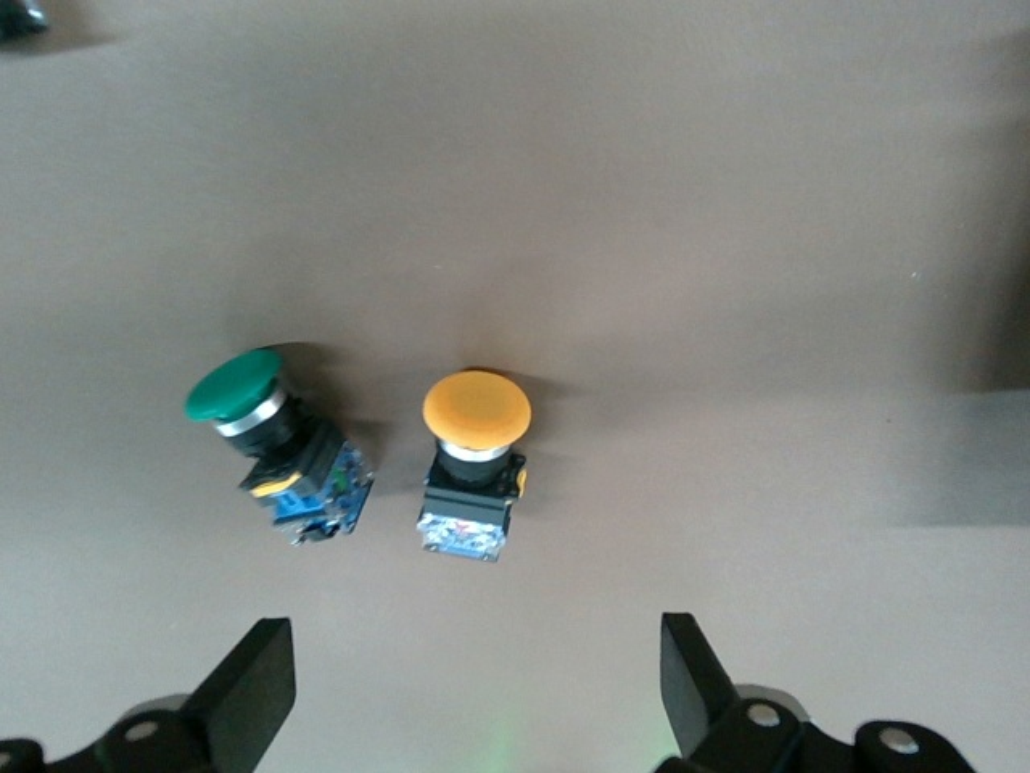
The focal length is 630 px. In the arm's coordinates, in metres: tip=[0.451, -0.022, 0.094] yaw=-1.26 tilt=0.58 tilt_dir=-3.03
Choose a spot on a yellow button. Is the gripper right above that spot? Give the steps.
Yellow button: at (473, 459)
Going straight down, the gripper lands at: (516, 437)
Gap right in the picture ≈ -0.015 m
Gap up in the picture ≈ -0.009 m
Picture right, in the arm's axes = (cos(yaw), sin(yaw)) = (cos(-1.26), sin(-1.26)) = (0.306, -0.952)
Picture up, in the arm's axes = (-sin(yaw), cos(yaw)) = (0.952, 0.306)
Move = gap right * picture right + gap up * picture up = -0.015 * (0.306, -0.952) + (-0.009) * (0.952, 0.306) = (-0.013, 0.012) m
New position = tip + move = (0.451, -0.022) + (-0.013, 0.012) = (0.438, -0.010) m
Length of the move = sqrt((-0.013)^2 + 0.012^2) = 0.018 m
Lined up (within 0.02 m)? 0.018 < 0.02, so yes
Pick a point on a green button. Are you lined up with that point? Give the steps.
Green button: at (274, 443)
Going straight down, the gripper lands at: (516, 437)
Gap right in the picture ≈ -0.094 m
Gap up in the picture ≈ -0.010 m
Picture right, in the arm's axes = (cos(yaw), sin(yaw)) = (cos(-1.26), sin(-1.26)) = (0.306, -0.952)
Picture up, in the arm's axes = (-sin(yaw), cos(yaw)) = (0.952, 0.306)
Move = gap right * picture right + gap up * picture up = -0.094 * (0.306, -0.952) + (-0.010) * (0.952, 0.306) = (-0.038, 0.086) m
New position = tip + move = (0.451, -0.022) + (-0.038, 0.086) = (0.413, 0.064) m
Length of the move = sqrt((-0.038)^2 + 0.086^2) = 0.094 m
Lined up (within 0.02 m)? 0.094 >= 0.02, so no
